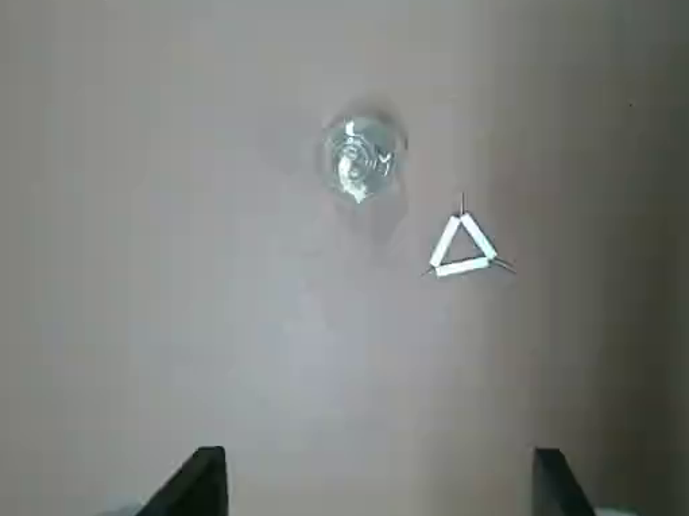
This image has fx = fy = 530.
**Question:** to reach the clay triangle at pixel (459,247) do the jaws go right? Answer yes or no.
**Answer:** yes

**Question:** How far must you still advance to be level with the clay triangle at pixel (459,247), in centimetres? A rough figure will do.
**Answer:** About 41cm, forward only.

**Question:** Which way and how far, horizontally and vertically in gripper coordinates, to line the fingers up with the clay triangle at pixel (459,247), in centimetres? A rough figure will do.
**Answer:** Shift 5cm to the right and 4cm up.

